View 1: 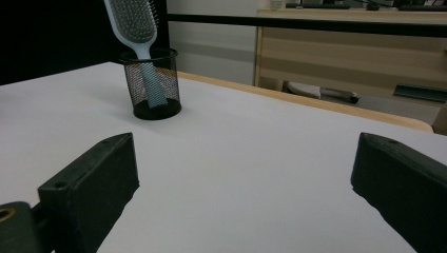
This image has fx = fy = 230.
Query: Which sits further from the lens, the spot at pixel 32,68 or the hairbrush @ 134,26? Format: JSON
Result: {"estimate": "spot at pixel 32,68"}
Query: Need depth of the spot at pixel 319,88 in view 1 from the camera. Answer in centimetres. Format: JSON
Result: {"estimate_cm": 203.2}
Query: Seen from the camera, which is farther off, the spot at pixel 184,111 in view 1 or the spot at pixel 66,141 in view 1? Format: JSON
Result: {"estimate": "spot at pixel 184,111 in view 1"}
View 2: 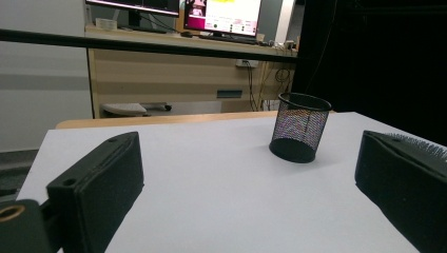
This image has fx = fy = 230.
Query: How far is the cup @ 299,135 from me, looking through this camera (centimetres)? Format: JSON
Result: {"estimate_cm": 36.6}
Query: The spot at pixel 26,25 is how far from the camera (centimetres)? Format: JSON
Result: {"estimate_cm": 105.8}
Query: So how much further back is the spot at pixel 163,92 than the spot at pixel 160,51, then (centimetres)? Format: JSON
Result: {"estimate_cm": 42.4}
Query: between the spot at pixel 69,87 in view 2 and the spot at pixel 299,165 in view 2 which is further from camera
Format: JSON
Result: {"estimate": "spot at pixel 69,87 in view 2"}
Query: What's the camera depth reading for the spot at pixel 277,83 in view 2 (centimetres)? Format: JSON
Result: {"estimate_cm": 187.0}
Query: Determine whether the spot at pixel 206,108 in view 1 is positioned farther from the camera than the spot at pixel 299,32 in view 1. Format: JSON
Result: {"estimate": false}
